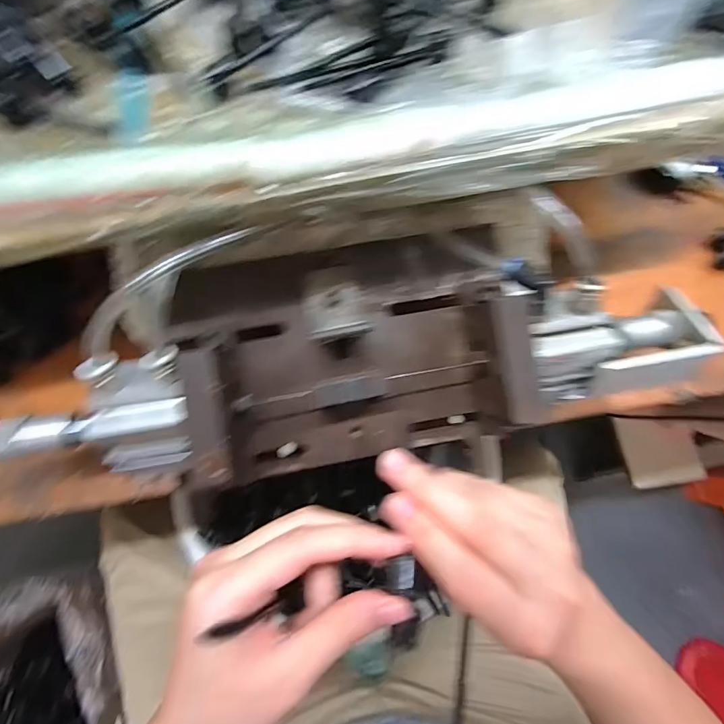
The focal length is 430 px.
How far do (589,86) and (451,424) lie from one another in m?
0.21

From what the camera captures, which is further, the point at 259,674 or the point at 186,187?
the point at 186,187

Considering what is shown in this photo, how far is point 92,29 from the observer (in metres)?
0.23

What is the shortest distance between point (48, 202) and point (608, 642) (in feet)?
1.21

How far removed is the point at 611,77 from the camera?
0.21 m

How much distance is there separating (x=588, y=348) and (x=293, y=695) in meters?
0.22

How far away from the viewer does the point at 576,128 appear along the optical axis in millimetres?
218

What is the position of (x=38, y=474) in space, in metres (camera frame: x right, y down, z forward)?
(-0.228, 0.078, 0.310)

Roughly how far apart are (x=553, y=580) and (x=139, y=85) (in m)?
0.32

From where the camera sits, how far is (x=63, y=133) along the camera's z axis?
22.5 centimetres

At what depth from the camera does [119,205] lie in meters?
0.21

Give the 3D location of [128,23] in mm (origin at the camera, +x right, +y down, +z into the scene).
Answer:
(-132, -192, 239)

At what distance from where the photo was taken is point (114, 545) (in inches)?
19.00

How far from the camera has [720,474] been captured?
0.88 metres

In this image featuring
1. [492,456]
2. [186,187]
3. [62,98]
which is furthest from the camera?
[492,456]

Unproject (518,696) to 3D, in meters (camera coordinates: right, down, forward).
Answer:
(0.135, 0.287, 0.382)

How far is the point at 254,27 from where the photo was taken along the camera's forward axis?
0.24 metres

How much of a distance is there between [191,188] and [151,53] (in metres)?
0.10

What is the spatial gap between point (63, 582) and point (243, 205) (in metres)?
0.55

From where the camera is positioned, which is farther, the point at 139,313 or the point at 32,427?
the point at 32,427

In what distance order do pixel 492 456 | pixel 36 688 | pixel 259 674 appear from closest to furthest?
pixel 259 674 → pixel 492 456 → pixel 36 688

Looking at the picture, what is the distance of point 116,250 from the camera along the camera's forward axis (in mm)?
303

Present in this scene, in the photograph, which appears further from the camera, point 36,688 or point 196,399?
point 36,688
